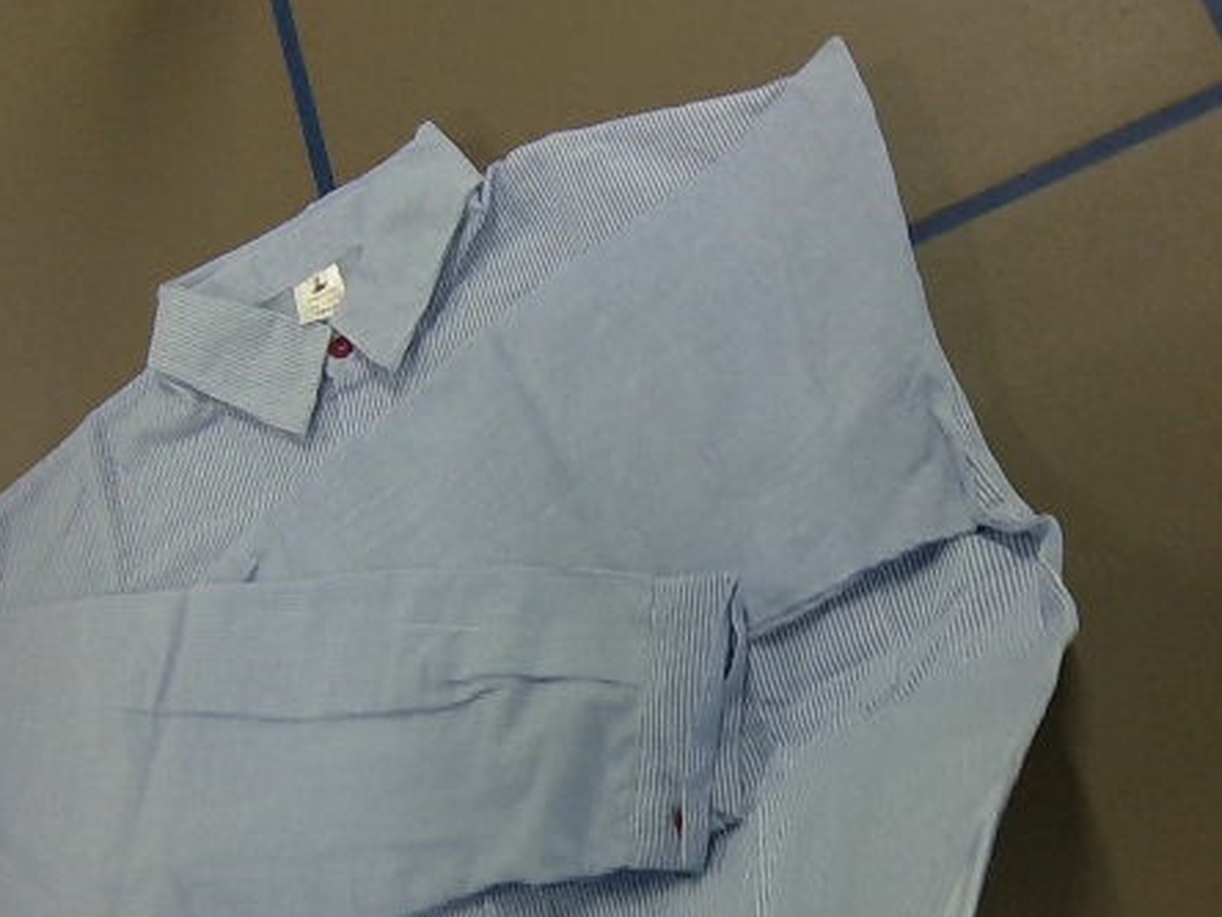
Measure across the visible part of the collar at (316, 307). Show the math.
Actual size ≈ 15.9 cm
Endpoints: (190, 386), (464, 216)
Apparent size = √((464 - 190)² + (386 - 216)²) = 322 px
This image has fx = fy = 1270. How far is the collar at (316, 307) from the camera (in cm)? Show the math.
Depth = focal length × actual size / apparent size = 1270 × 15.9 / 322 = 62.7 cm
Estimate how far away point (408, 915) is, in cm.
51.2
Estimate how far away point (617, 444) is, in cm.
53.6
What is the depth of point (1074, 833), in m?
0.46
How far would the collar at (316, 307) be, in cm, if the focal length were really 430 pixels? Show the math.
Depth = focal length × actual size / apparent size = 430 × 15.9 / 322 = 21.2 cm
